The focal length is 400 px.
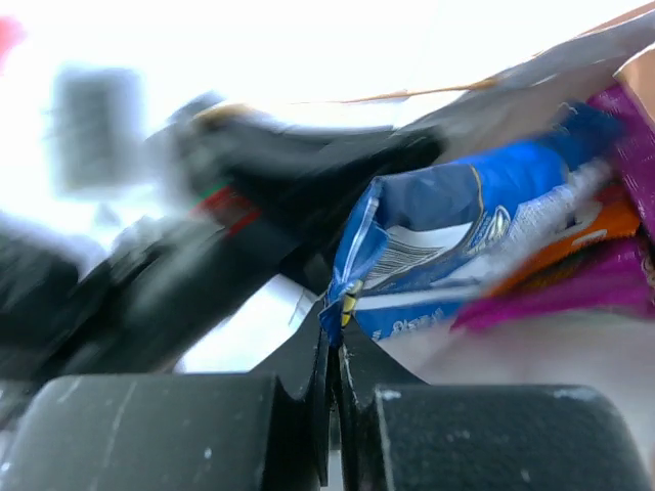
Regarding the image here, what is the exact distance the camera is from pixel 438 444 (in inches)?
1.20

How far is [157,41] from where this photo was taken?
50.3 centimetres

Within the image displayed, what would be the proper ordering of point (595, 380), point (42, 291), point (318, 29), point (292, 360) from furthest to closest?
point (318, 29), point (595, 380), point (42, 291), point (292, 360)

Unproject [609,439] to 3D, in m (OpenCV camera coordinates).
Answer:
(0.021, 0.015, 0.031)

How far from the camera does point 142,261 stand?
182mm

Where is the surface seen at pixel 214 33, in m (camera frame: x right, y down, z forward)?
(-0.160, -0.289, 0.526)

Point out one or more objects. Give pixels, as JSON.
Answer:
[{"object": "blue packet", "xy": [450, 235]}, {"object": "magenta pouch", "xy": [573, 293]}, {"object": "orange-red packet", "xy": [573, 240]}]

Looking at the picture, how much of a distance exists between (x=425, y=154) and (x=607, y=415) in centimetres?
18.9

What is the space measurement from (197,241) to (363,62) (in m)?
0.559

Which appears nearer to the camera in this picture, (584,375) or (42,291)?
(42,291)

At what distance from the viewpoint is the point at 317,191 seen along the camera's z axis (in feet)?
0.642

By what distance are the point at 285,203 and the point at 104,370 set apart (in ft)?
0.377

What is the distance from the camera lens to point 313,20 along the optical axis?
58.0 cm

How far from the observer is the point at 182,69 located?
0.526 m

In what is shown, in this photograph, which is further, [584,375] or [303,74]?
[303,74]

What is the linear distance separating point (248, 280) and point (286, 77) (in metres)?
0.493

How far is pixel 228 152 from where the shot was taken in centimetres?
19.0

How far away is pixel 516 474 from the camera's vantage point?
0.095ft
